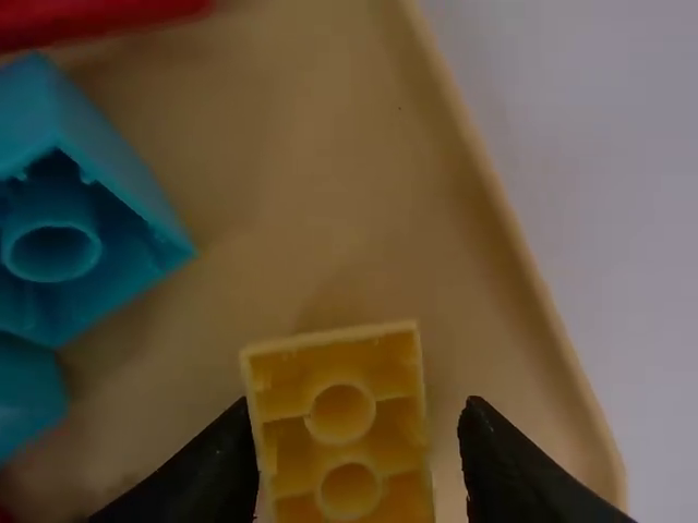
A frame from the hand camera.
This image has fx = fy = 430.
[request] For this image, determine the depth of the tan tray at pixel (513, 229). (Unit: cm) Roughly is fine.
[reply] I'd estimate 10 cm.
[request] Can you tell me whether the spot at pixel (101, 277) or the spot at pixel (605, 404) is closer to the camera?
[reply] It looks like the spot at pixel (101, 277) is nearer.
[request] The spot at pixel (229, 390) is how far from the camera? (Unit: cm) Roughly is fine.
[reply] 10 cm.
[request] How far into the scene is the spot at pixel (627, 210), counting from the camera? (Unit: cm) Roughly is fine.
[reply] I'd estimate 11 cm.
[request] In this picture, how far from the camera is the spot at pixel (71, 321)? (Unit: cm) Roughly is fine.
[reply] Around 8 cm.
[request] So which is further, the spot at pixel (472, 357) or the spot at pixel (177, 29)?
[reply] The spot at pixel (472, 357) is further away.
